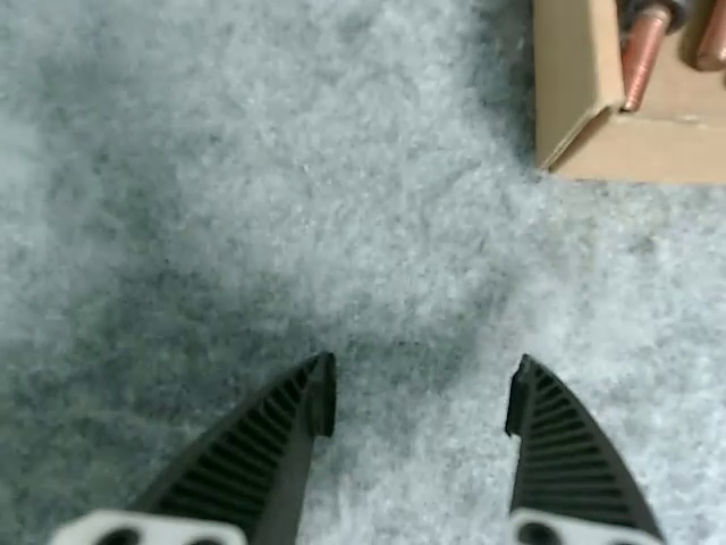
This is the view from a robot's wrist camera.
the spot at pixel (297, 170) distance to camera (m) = 0.141
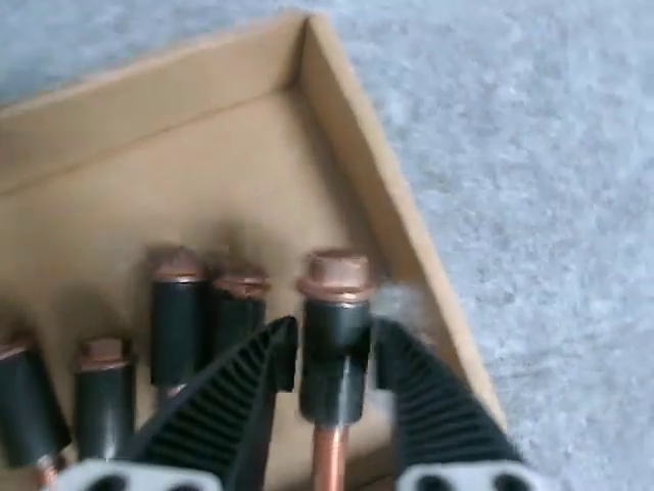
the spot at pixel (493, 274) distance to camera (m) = 0.185
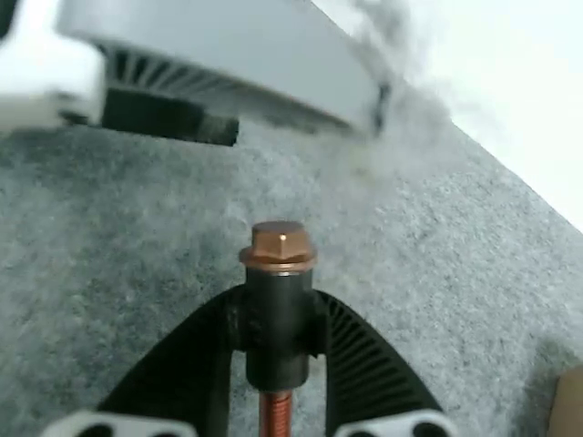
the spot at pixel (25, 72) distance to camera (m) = 0.062
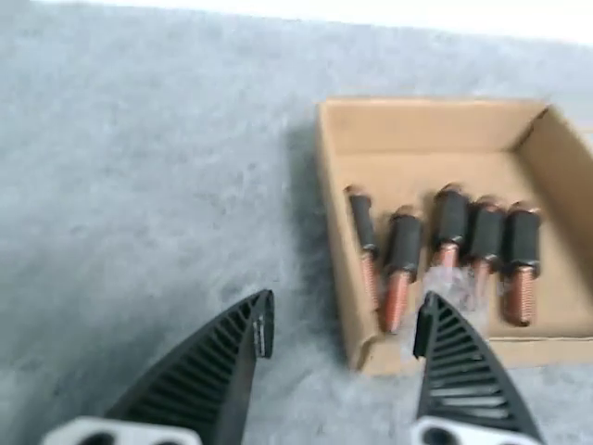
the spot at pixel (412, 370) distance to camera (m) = 0.184
